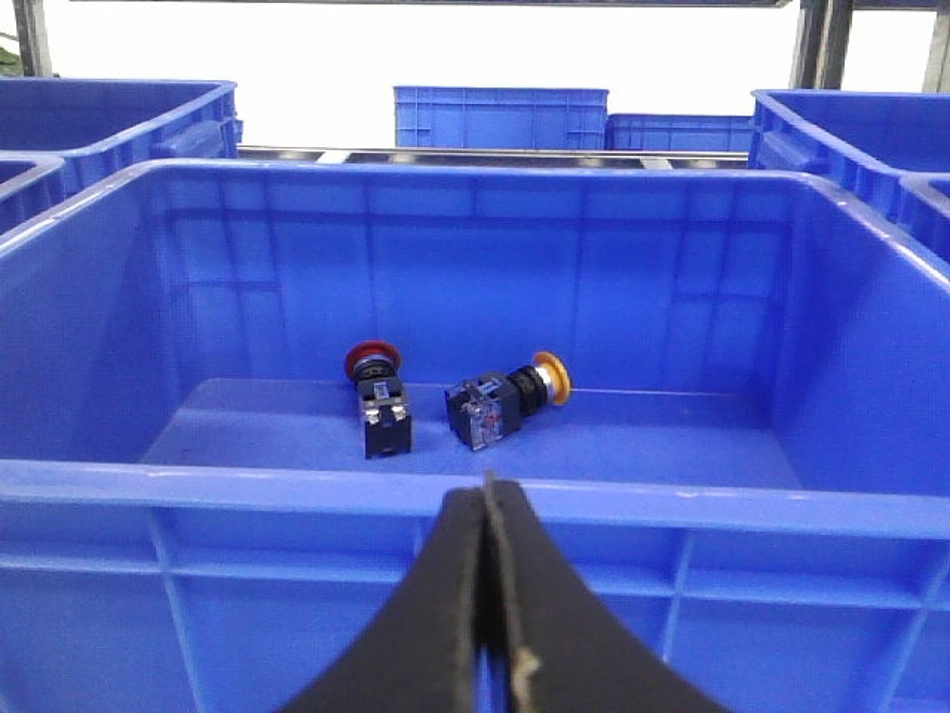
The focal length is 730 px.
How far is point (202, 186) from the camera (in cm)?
47.1
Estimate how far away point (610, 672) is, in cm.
6.6
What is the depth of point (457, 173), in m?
0.460
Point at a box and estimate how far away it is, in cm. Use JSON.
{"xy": [631, 132], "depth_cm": 179.1}
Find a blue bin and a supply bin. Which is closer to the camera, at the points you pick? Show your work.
Blue bin: at (447, 118), depth ≈ 147.6 cm
Supply bin: at (129, 134), depth ≈ 54.8 cm
Comparison: 54.8 < 147.6
Closer: supply bin
